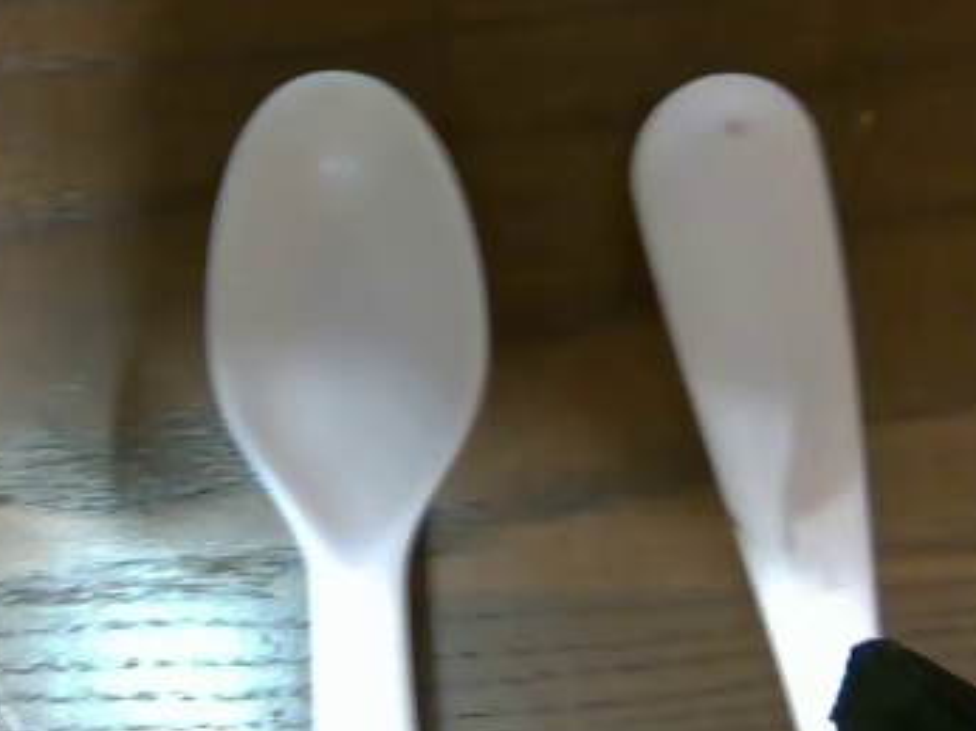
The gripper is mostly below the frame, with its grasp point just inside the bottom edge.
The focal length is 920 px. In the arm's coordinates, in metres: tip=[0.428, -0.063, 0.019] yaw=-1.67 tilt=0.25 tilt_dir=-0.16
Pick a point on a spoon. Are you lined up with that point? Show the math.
Spoon: at (348, 351)
Where the gripper would land: (397, 580)
Error right in the image ~ -0.007 m
Error up in the image ~ 0.031 m
Image right, in the arm's axes = (cos(yaw), sin(yaw)) = (cos(-1.67), sin(-1.67)) = (-0.099, -0.995)
Image up, in the arm's axes = (-sin(yaw), cos(yaw)) = (0.995, -0.099)
Move = error right * image right + error up * image up = -0.007 * (-0.099, -0.995) + 0.031 * (0.995, -0.099) = (0.032, 0.004) m
New position = tip + move = (0.428, -0.063) + (0.032, 0.004) = (0.460, -0.059) m
Distance to move = sqrt(0.032**2 + 0.004**2) = 0.032 m
Lined up (within 0.02 m)? 0.032 >= 0.02, so no
